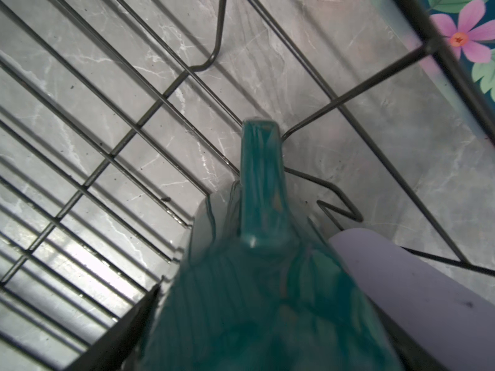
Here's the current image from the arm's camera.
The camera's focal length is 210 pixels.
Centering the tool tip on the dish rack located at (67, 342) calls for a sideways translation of 14.3 cm to the left.
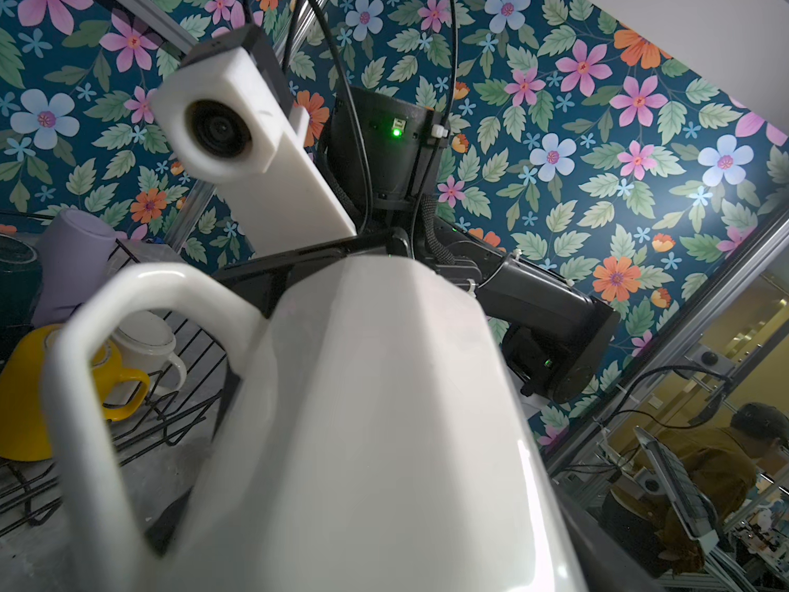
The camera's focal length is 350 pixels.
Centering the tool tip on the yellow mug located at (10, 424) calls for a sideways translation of 31.3 cm to the left.
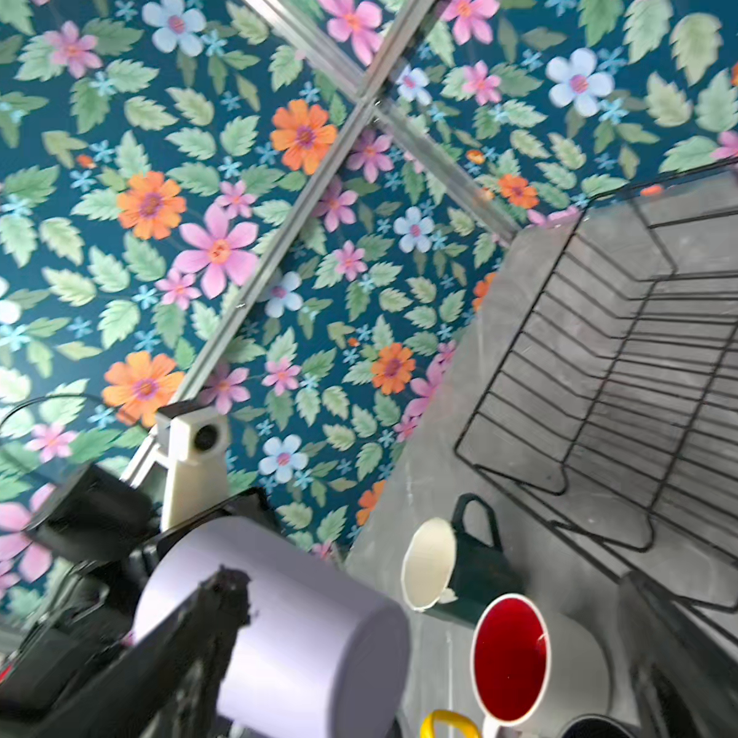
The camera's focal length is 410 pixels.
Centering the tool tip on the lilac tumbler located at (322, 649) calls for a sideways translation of 4.1 cm to the left.
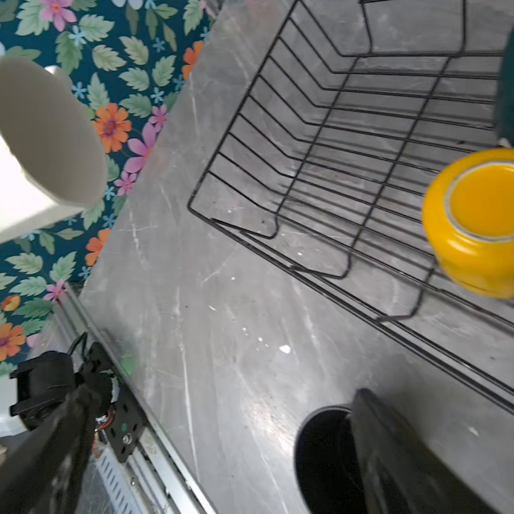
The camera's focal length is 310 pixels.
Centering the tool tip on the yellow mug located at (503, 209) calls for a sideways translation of 17.6 cm to the right.
